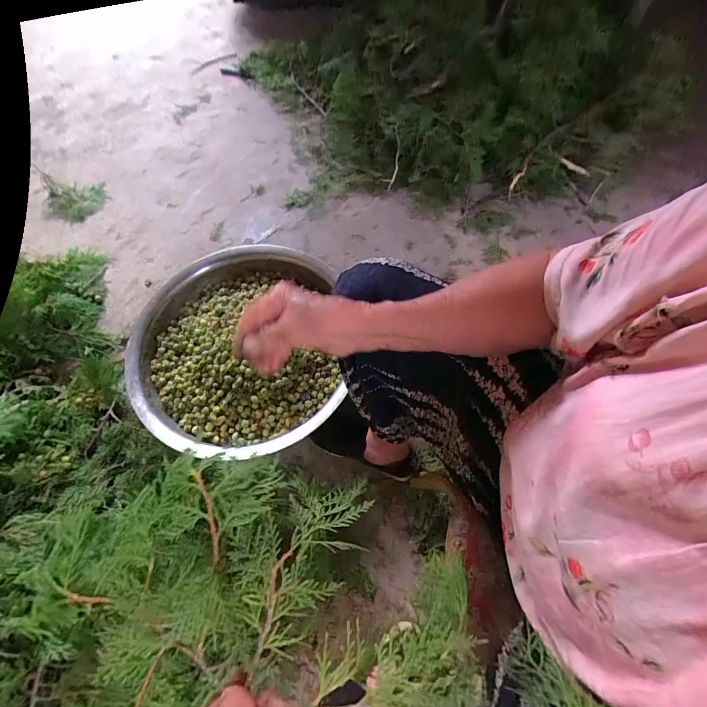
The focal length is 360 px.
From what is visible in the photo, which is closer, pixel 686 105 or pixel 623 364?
pixel 623 364

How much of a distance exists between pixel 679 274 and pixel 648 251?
3.3cm

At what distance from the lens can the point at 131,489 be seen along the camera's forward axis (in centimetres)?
65.2

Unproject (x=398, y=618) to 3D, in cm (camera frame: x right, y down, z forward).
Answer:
(7.8, 45.7, 61.3)

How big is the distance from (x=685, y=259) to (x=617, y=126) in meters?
1.080

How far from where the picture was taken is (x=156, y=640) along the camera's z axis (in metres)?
0.240

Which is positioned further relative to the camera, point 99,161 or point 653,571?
point 99,161

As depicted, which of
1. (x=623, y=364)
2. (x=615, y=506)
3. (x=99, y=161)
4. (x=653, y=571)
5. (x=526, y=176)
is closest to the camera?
(x=653, y=571)

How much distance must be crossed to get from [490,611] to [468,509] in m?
0.100

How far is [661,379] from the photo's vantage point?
0.715ft

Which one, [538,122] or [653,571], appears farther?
[538,122]

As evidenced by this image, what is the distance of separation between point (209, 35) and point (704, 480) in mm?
1889

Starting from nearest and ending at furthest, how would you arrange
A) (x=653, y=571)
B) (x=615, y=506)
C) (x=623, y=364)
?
(x=653, y=571)
(x=615, y=506)
(x=623, y=364)

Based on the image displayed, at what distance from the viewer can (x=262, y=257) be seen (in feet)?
2.560

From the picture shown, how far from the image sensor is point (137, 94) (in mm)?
1236

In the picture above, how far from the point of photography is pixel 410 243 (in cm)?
94.8

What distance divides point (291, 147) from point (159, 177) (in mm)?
412

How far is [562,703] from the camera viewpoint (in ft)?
0.762

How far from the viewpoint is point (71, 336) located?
0.836 m

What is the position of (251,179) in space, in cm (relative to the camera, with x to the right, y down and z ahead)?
(-32.8, -55.7, 113.7)

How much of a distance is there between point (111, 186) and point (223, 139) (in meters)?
0.414

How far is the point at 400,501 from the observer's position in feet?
2.297

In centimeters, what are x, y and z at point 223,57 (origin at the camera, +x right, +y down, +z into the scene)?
(-47.4, -107.5, 129.1)
